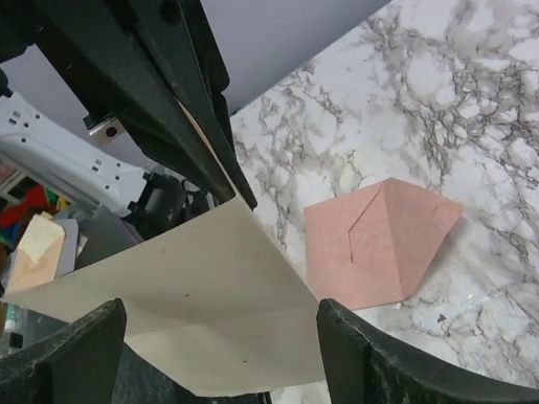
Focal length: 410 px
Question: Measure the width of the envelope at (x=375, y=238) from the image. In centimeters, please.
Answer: 17.4

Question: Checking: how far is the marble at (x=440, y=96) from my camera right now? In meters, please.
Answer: 0.534

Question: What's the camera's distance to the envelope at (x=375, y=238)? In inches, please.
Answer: 19.6

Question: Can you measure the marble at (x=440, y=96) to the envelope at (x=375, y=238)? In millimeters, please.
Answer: 215

